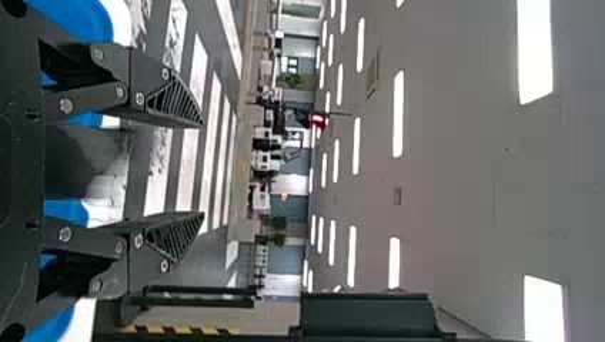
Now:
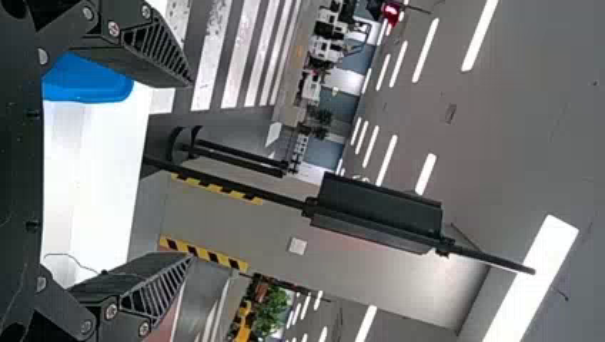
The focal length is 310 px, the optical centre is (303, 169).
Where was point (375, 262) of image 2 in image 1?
out of view
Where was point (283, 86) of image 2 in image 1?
[233, 203]
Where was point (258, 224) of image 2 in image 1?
out of view
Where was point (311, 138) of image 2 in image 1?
[271, 247]
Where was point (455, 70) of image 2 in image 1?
[389, 157]
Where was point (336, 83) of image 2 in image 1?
[283, 188]
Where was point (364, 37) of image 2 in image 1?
[299, 143]
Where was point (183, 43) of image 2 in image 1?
[125, 189]
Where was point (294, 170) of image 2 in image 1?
[260, 285]
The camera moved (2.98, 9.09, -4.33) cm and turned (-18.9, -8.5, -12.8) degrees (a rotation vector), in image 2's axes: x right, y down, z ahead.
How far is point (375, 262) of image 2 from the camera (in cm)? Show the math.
In image 1: out of view, so can't triangulate
Estimated depth ≈ 241.4 cm
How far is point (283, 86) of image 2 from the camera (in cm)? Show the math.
In image 1: (233, 203)
Lens distortion: small
With the camera's turn undone = (233, 203) rotated by (18.9, 8.5, 12.8) degrees = (285, 89)
Parallax in y = 89 − 86 = 3 px, too small to triangulate
Estimated depth ≈ 599.5 cm
